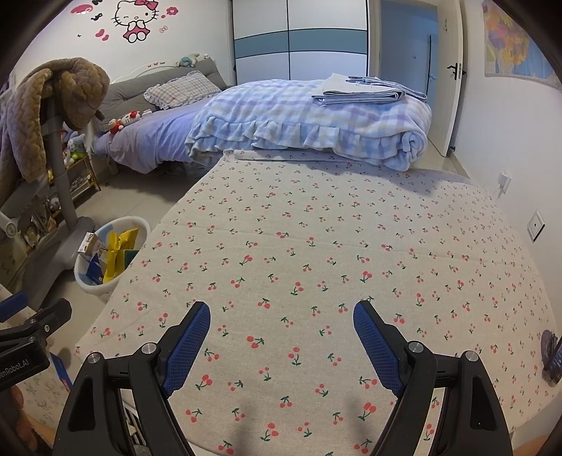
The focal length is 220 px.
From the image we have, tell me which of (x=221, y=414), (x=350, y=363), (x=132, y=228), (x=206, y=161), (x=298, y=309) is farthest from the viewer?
(x=206, y=161)

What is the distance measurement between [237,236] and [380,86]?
473 millimetres

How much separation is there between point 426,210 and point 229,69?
2.940m

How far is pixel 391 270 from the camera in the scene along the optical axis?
0.254 meters

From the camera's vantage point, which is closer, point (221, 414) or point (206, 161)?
point (221, 414)

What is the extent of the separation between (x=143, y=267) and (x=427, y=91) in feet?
14.227

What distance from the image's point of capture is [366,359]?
0.588ft

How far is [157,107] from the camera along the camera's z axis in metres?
1.259

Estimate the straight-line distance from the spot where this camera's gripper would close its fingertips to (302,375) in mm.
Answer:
93

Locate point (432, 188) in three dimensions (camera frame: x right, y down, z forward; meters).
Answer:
(0.352, -0.137, 0.406)

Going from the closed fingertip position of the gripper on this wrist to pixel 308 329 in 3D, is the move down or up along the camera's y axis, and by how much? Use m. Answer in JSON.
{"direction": "down", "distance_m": 0.047}

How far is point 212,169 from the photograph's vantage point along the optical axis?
477 mm

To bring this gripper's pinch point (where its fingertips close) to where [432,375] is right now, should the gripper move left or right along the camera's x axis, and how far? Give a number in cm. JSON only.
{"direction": "right", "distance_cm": 5.1}

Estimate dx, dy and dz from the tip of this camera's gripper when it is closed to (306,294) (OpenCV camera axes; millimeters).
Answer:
(25, 16, 109)

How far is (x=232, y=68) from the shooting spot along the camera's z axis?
204.7cm

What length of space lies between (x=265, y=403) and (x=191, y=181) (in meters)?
1.158

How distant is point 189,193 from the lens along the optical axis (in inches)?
15.76

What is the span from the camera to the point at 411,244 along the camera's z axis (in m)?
0.286

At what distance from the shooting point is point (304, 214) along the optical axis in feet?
1.112

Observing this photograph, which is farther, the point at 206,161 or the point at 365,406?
the point at 206,161

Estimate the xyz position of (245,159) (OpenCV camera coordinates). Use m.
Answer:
(-0.091, -0.216, 0.499)

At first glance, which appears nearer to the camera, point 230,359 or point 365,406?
point 365,406

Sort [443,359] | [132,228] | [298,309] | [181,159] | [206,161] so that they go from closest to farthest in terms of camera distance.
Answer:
1. [443,359]
2. [298,309]
3. [132,228]
4. [206,161]
5. [181,159]

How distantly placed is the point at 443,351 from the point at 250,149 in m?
0.574

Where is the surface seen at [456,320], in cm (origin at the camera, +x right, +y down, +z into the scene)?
(21.3, 9.0, 19.2)

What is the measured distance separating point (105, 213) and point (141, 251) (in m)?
1.071

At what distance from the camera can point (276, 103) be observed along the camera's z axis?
0.464m
